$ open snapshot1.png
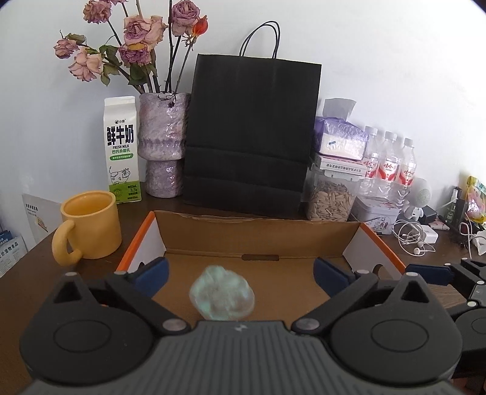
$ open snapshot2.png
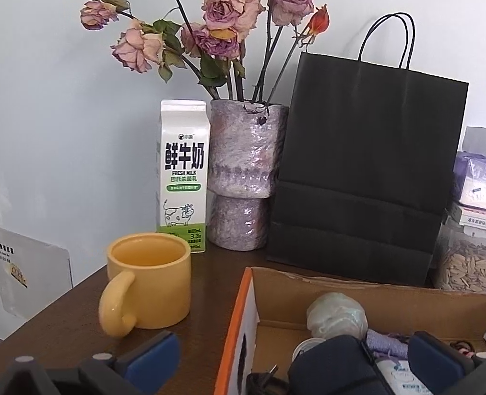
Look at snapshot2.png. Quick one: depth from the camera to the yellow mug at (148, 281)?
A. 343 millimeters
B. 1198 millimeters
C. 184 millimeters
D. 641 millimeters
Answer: A.
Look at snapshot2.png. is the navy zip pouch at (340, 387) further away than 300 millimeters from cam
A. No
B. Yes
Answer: A.
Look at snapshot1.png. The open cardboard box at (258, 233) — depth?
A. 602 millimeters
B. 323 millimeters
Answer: B.
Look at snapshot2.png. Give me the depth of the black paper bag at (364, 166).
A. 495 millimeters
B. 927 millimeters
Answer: A.
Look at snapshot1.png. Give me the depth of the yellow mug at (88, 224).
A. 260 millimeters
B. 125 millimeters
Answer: A.
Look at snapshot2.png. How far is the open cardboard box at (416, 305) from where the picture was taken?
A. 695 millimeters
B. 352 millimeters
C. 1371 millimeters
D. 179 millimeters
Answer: B.
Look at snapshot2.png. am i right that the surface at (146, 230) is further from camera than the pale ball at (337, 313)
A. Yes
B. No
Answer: A.
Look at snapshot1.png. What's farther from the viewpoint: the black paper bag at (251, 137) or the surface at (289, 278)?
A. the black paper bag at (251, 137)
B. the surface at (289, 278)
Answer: A.
